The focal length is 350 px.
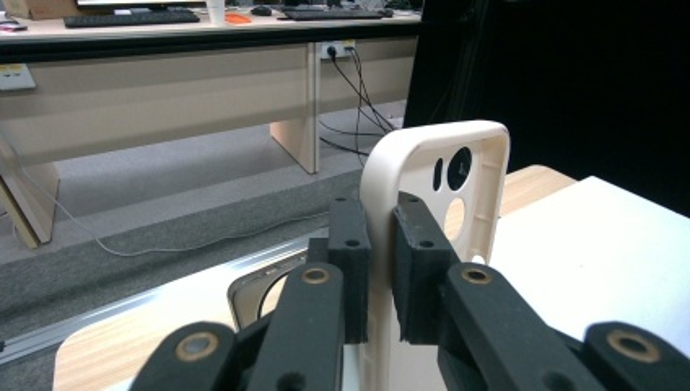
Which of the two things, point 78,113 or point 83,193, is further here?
point 83,193

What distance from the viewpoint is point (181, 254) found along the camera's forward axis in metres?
1.382

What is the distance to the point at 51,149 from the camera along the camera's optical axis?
126.4 centimetres

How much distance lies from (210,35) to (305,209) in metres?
0.904

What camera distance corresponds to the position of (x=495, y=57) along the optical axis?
1329mm

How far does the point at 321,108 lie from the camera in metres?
1.723

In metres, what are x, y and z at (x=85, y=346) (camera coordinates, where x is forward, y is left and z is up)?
(0.351, 0.260, -0.151)

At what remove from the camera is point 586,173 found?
1.149 meters

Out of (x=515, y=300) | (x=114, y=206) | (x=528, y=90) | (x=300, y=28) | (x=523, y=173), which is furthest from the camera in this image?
(x=114, y=206)

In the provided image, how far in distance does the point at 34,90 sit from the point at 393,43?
4.665 feet

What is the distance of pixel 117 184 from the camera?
175.6cm

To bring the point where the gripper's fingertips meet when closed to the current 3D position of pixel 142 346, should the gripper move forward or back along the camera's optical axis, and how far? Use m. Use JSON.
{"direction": "forward", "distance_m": 0.239}

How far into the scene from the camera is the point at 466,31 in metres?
1.328

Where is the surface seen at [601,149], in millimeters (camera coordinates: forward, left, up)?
(1091, -799, 146)

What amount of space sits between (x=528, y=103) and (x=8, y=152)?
1.830m

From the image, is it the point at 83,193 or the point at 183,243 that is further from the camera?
the point at 83,193

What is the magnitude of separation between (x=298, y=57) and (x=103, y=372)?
56.25 inches

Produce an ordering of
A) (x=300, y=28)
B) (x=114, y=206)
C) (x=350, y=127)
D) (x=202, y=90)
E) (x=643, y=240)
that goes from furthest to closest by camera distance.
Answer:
(x=350, y=127)
(x=114, y=206)
(x=202, y=90)
(x=300, y=28)
(x=643, y=240)

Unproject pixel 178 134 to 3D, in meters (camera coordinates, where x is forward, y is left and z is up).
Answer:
(1.463, 0.692, 0.256)

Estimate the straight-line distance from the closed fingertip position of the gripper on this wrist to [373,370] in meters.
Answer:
0.051

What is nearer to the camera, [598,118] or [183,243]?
[598,118]

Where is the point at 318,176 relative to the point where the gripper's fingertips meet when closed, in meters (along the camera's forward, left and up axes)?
(1.771, 0.151, 0.109)

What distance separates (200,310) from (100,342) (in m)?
0.098

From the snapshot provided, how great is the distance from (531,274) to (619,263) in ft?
0.415

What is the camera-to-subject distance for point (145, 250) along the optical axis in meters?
1.397

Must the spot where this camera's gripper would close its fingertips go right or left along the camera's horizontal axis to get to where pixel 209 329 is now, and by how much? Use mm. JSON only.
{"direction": "left", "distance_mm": 32}

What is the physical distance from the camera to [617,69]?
1.001 meters
